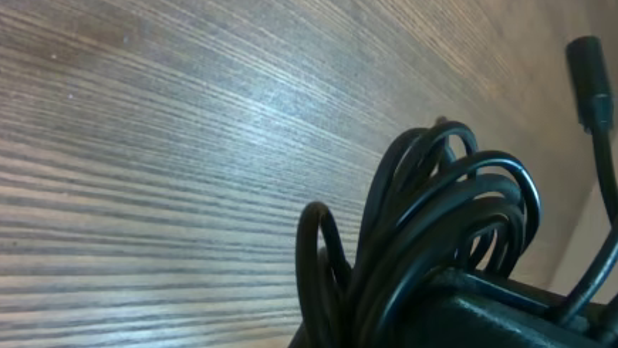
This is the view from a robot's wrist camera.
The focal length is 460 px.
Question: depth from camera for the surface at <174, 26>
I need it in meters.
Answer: 0.196 meters

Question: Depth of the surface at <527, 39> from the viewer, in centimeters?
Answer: 41.7 centimeters

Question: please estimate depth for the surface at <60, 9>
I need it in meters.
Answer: 0.168 meters

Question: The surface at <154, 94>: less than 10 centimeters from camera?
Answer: no

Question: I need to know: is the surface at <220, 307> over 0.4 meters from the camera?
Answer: no

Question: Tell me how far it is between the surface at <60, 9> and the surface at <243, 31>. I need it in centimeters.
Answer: 7.6 centimeters

